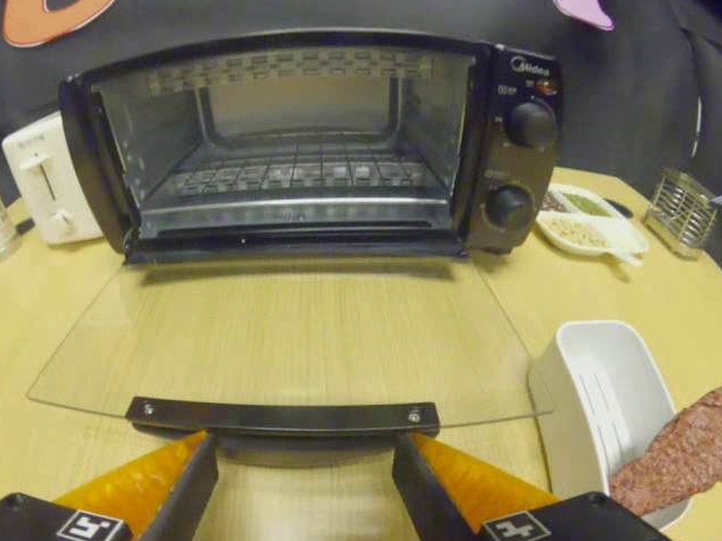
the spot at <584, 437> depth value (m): 0.126
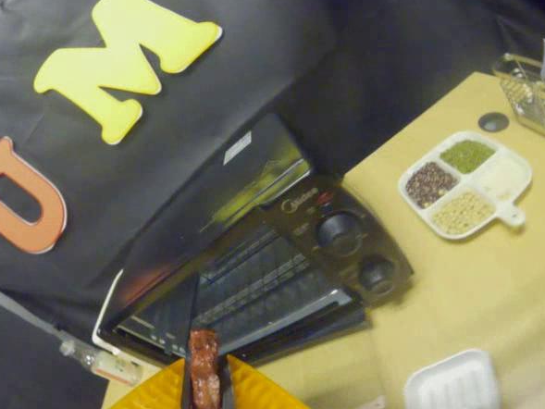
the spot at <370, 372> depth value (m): 0.251
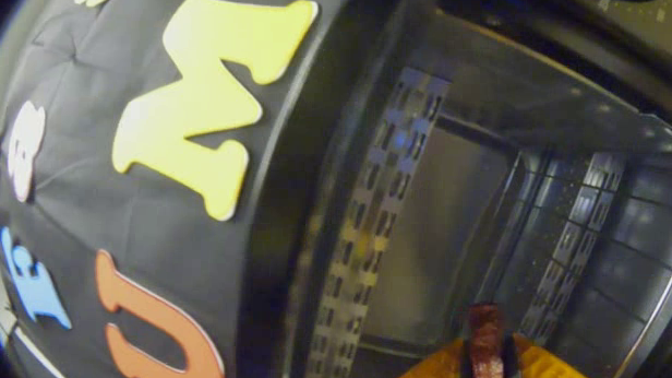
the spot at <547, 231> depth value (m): 0.194
